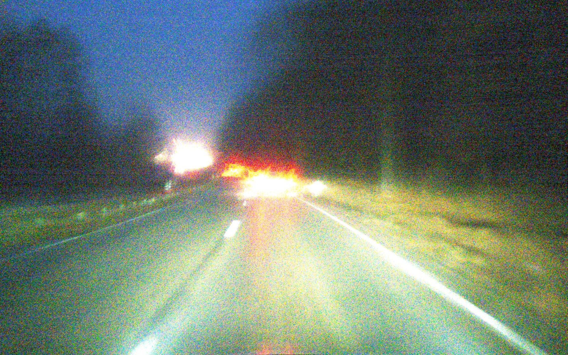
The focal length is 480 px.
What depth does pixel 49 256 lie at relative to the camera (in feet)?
30.9

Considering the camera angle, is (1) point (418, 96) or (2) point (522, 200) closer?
(2) point (522, 200)

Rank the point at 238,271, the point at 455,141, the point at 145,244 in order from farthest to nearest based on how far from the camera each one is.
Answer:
the point at 455,141, the point at 145,244, the point at 238,271

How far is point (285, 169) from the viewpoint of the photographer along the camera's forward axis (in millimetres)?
27830

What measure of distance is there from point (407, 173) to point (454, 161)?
21.6 feet

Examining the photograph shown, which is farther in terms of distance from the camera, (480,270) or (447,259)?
(447,259)

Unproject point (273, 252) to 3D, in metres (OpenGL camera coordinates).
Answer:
(-0.30, -1.50, -9.63)

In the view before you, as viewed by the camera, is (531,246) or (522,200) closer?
(531,246)

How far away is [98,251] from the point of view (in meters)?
9.91

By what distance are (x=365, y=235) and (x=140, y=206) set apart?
13745 millimetres

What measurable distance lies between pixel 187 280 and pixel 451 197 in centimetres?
1349

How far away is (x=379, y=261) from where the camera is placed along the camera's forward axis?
8.49m

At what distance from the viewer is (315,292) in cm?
643

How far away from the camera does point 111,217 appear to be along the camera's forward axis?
1776 centimetres

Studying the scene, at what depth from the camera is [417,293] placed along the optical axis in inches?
258

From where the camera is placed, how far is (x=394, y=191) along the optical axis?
23864 mm

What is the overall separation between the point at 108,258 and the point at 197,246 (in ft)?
6.62

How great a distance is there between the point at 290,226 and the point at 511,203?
23.7ft

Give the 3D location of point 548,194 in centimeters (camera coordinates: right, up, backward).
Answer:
(681, -49, -1252)

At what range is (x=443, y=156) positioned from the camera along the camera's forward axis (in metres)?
19.7

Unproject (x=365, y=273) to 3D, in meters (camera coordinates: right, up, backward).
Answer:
(1.24, -1.51, -7.66)

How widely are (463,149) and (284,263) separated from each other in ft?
36.1

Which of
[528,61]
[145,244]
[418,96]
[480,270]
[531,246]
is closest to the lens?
[480,270]
